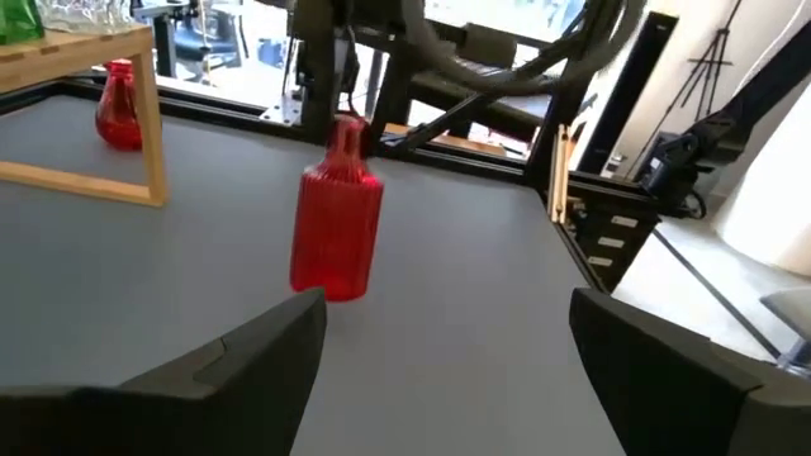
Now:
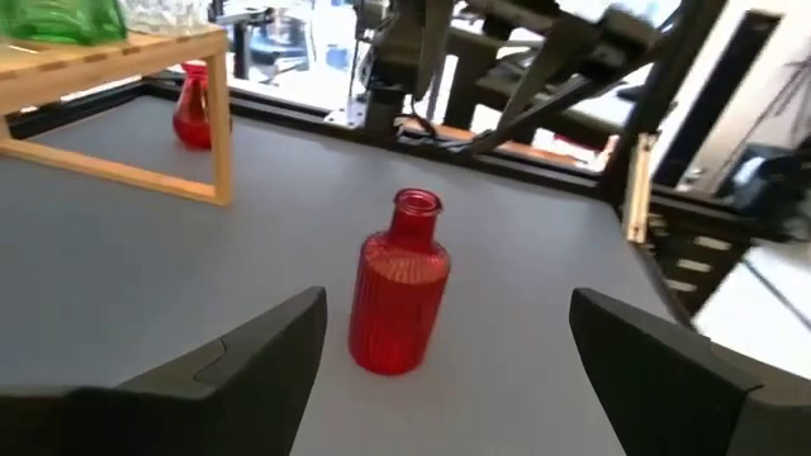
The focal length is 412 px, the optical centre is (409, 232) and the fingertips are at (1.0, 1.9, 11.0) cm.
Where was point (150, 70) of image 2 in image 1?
[70, 69]
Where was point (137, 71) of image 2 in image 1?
[56, 71]
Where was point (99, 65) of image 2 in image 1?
[15, 65]
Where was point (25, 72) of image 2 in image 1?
out of view
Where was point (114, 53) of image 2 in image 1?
[31, 53]
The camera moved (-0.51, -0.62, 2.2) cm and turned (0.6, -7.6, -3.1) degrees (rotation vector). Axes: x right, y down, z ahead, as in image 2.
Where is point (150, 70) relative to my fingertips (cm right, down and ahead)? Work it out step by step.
Same point in image 1: (70, 69)
Lens distortion: small, but the parallax is too slight for a reliable depth
Depth ≈ 26.5 cm
Right of the camera ≈ -16.9 cm
Down from the camera ≈ -10.6 cm
Offset = (right, down, depth) - fingertips = (-16.9, -10.6, 26.5) - (1.0, 1.9, 11.0) = (-17.9, -12.5, 15.5) cm
Between the fingers? no
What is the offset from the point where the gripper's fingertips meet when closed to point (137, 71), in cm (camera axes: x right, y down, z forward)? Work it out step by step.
Same point in image 1: (56, 71)
Lens distortion: small
Without the rotation = (56, 71) rotated by (-0.6, 7.6, 3.1) degrees = (151, 75)
Disparity in x = 151 - 137 = 14 px
Pixels from centre = 151 - 409 = -258 px
Depth = (focal length * move right - pixels from centre * move ahead) / disparity = (412 * (-0.51) - (-258) * 2.2) / 14 = (-210.12 - (-567.6)) / 14 = 357.48 / 14 = 25.5 cm
Right of the camera ≈ -17.0 cm
Down from the camera ≈ -10.2 cm
Offset = (right, down, depth) - fingertips = (-17.0, -10.2, 25.5) - (1.0, 1.9, 11.0) = (-18.0, -12.1, 14.5) cm
Between the fingers? no
